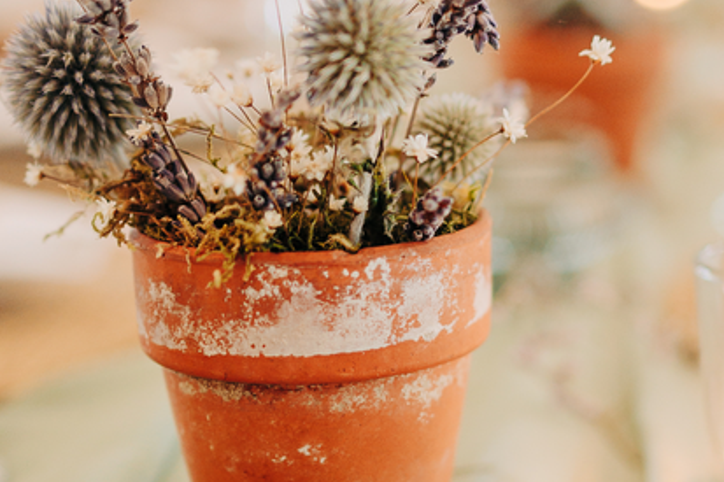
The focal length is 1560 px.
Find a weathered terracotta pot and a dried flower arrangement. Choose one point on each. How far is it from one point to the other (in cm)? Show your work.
Weathered terracotta pot: at (318, 393), depth ≈ 32.9 cm
Dried flower arrangement: at (304, 113), depth ≈ 33.4 cm
Gap across the image ≈ 6.0 cm
Depth gap = 33.4 - 32.9 = 0.5 cm
Distance = √(gap across the image² + depth gap²) = √(6.0² + 0.5²) = 6.0 cm
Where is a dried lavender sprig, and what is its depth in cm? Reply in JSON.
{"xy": [127, 63], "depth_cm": 31.0}
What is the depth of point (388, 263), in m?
0.321
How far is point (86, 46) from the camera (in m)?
0.317
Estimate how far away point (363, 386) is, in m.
0.332
